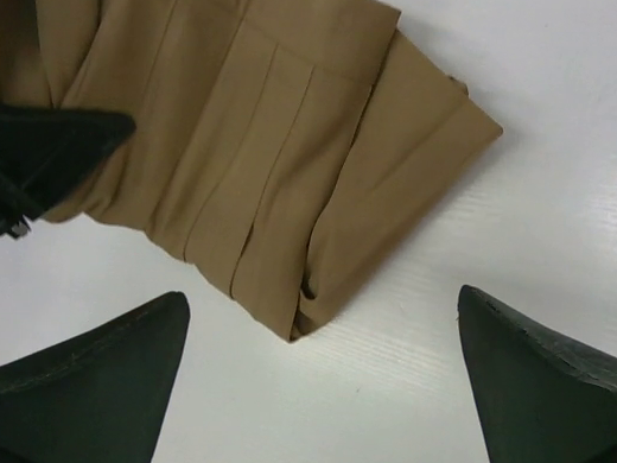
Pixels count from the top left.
depth at the spot at [484, 316]: 12 centimeters
est. distance the spot at [484, 316] to the spot at [330, 382]: 22 centimeters
the spot at [44, 423] distance from the spot at [209, 442]: 34 centimeters
the spot at [209, 442] range from camera: 38 centimeters
the spot at [395, 217] distance from lens: 26 centimeters
the spot at [330, 382] distance from lens: 33 centimeters
